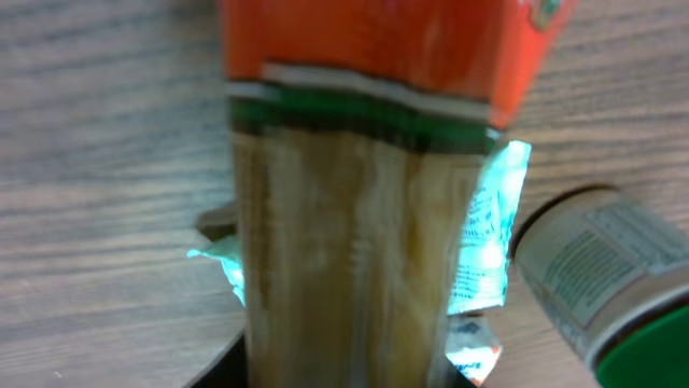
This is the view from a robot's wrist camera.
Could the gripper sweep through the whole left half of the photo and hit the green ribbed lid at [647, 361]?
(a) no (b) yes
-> a
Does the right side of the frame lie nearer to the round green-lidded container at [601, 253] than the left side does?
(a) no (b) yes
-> b
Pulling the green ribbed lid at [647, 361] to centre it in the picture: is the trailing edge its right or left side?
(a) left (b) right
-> b
